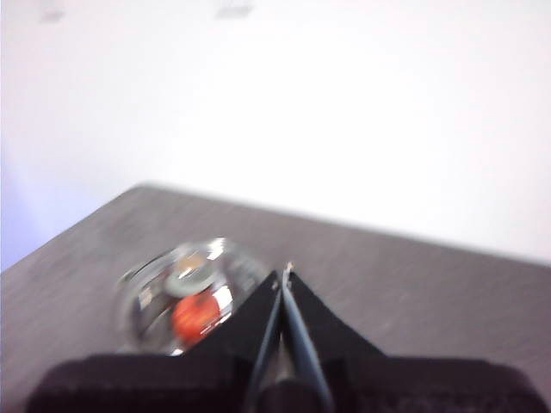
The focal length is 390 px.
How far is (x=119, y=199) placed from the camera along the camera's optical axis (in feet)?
3.61

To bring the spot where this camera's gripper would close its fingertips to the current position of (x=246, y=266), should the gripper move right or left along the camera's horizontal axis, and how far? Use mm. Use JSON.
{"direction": "left", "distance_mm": 60}

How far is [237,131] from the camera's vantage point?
0.96 m

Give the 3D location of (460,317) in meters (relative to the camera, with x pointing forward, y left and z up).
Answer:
(0.693, -0.316, -0.201)

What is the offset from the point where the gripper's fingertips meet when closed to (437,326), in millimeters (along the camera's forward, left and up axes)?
(546, -271, -186)

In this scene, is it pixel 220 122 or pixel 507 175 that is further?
pixel 220 122

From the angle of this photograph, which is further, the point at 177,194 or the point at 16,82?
the point at 16,82

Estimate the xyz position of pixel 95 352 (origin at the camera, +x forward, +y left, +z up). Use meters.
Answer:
(0.671, 0.320, -0.253)

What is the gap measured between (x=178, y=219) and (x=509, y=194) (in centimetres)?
75.4

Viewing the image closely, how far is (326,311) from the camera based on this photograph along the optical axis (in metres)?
0.10

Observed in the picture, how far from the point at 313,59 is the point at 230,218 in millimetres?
437

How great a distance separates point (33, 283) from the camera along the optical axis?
2.705 ft

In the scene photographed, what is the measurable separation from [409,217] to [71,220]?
47.05 inches

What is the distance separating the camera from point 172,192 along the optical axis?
112.2cm

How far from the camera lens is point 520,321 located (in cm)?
67.8

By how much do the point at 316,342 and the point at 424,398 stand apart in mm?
33

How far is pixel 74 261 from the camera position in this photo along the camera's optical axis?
2.888 ft

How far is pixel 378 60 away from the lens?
0.74 m

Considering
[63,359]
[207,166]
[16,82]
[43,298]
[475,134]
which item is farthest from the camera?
[16,82]

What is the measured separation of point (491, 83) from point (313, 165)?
395mm

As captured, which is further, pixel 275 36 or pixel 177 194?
pixel 177 194

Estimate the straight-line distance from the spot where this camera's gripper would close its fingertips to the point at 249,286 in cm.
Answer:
54.7

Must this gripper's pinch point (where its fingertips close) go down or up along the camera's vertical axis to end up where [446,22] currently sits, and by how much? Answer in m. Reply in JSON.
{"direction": "up", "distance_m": 0.337}

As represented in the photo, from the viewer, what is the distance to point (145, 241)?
0.93 m

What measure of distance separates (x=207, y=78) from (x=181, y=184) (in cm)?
34.2

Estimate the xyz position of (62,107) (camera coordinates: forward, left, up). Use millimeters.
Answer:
(1164, 656, 291)

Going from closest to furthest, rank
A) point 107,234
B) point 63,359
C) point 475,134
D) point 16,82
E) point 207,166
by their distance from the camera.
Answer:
point 63,359 → point 475,134 → point 107,234 → point 207,166 → point 16,82
